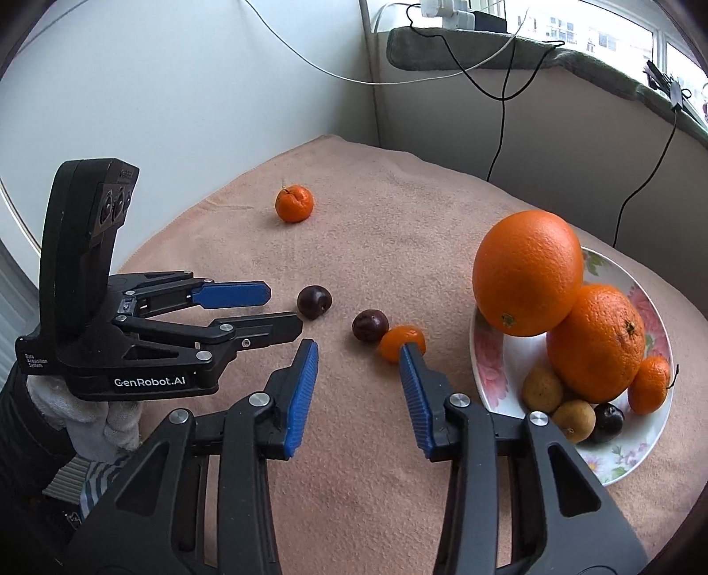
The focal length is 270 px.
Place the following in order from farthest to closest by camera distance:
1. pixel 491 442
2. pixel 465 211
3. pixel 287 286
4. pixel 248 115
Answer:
pixel 248 115
pixel 465 211
pixel 287 286
pixel 491 442

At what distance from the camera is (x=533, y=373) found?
5.01 inches

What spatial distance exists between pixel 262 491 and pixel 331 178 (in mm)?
340

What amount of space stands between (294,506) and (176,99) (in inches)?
16.68

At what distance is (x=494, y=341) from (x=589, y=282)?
11.1cm

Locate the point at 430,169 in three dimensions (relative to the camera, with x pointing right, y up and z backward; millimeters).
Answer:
(96, 140, -318)

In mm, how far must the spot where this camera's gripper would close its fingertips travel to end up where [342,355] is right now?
52

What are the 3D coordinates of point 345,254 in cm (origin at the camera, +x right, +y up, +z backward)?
(-0.9, 2.2, -24.2)

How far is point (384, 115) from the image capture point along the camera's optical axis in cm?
49.0

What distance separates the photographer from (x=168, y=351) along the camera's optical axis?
0.307 ft

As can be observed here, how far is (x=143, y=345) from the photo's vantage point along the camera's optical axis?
0.090m

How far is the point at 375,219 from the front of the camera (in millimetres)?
267

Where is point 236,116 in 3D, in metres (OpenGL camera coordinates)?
(-0.169, 0.233, -0.312)

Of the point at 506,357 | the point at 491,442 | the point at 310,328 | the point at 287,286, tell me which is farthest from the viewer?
the point at 287,286

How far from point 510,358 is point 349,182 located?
10.42 inches

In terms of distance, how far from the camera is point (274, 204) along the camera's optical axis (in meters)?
0.318

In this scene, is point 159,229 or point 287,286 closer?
point 287,286

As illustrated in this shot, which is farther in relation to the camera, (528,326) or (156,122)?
(156,122)

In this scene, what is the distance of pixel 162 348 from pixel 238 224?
9.28 inches

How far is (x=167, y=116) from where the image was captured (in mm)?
237

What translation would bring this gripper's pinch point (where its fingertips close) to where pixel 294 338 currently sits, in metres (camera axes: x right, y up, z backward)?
(-0.038, 0.001, -0.031)

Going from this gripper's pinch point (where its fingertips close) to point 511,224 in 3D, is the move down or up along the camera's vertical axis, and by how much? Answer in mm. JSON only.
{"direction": "up", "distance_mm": 64}

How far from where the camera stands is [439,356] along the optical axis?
168 mm

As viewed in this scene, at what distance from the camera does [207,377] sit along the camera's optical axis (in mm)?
97

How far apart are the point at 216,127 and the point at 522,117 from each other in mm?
441

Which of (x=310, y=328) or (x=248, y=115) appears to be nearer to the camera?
(x=310, y=328)

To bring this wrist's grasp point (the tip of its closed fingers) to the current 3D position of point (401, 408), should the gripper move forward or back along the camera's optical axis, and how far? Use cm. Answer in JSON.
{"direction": "forward", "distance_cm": 1.9}
